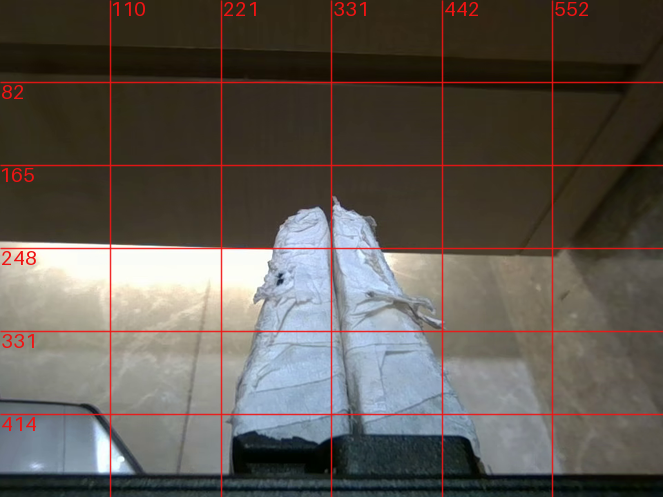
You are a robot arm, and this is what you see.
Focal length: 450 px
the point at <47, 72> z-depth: 16.8in.
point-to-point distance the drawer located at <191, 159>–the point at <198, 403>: 16.5in.
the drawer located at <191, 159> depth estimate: 20.6in.
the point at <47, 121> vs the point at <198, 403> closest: The point at <47, 121>.
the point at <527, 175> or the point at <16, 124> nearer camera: The point at <16, 124>.
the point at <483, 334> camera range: 33.9in.
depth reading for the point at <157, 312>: 32.1in.
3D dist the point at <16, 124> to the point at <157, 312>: 17.2in.
